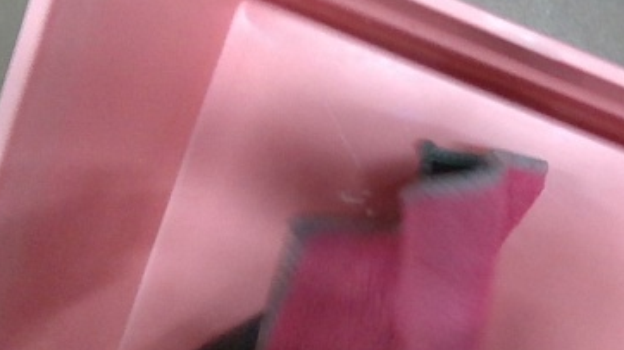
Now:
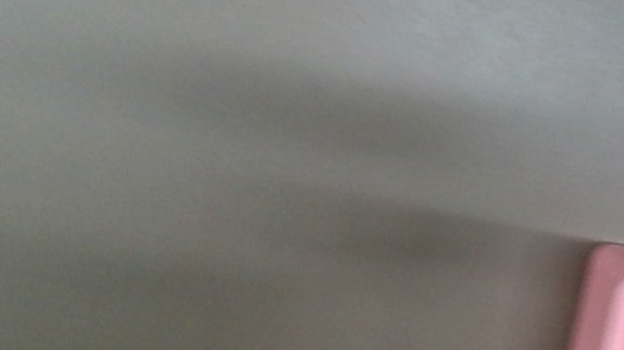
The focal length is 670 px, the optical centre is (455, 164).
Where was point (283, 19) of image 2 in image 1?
out of view
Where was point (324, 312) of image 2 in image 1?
out of view
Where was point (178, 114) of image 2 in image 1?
out of view
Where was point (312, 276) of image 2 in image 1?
out of view
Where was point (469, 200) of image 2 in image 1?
out of view
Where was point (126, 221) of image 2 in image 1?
out of view
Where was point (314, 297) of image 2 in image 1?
out of view
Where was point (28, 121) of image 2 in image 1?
out of view
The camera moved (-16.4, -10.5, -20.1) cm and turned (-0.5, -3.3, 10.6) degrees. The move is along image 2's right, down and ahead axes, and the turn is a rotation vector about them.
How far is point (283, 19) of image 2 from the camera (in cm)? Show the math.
Match in image 1: out of view, so can't triangulate
Estimated depth ≈ 41.7 cm
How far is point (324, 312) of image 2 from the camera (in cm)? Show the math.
Match in image 1: out of view, so can't triangulate
Estimated depth ≈ 44.2 cm
